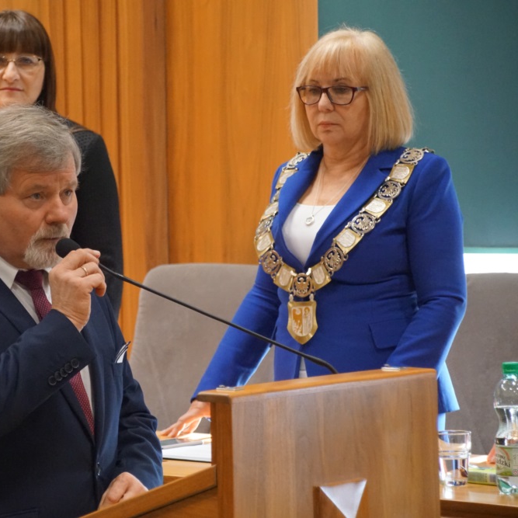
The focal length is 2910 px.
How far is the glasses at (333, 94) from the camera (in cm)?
599.1
